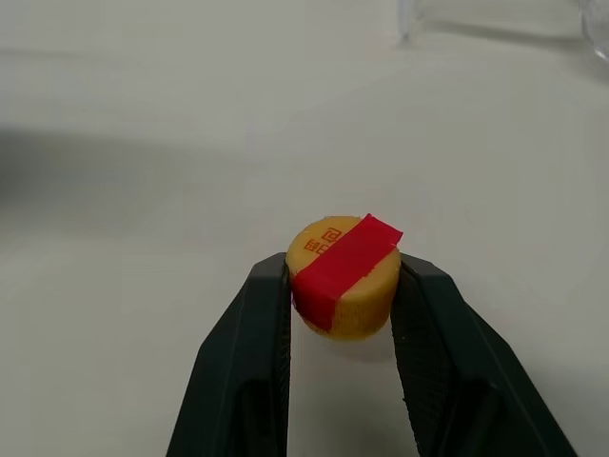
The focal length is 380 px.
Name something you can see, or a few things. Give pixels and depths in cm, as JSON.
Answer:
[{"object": "yellow cap", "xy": [343, 277], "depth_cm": 8.0}]

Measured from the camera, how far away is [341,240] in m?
0.09

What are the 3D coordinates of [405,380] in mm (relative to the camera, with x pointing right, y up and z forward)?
(24, -35, 84)

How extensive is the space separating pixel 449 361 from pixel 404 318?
2.3 centimetres

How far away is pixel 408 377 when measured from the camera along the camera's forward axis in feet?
0.27

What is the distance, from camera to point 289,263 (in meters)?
0.09

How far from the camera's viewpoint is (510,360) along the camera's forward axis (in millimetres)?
64

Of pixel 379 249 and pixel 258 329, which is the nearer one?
pixel 258 329

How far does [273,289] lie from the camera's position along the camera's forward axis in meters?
0.08

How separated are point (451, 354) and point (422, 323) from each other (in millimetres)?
12

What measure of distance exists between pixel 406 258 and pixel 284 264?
0.03 meters

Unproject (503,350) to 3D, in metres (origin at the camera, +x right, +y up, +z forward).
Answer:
(0.035, -0.021, 0.064)

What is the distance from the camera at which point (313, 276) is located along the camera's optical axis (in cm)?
8.2

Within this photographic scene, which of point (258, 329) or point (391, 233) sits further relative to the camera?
point (391, 233)

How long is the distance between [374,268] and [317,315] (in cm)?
1.7

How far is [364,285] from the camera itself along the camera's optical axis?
0.260 ft

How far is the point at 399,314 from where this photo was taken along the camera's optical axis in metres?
0.09
